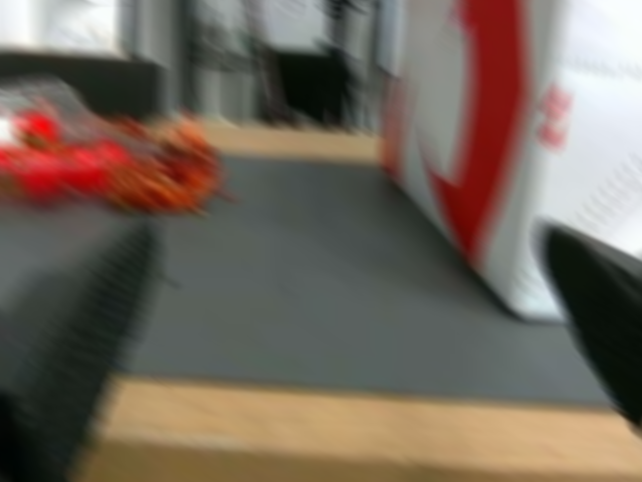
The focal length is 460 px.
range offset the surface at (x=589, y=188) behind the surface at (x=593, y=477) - 0.075 m
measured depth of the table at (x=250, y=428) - 0.157 m
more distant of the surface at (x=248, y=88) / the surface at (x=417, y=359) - The surface at (x=248, y=88)
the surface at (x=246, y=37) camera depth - 2.557 m
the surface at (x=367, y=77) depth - 2.576 m
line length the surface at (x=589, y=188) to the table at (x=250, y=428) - 0.181 m
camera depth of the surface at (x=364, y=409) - 0.169 m
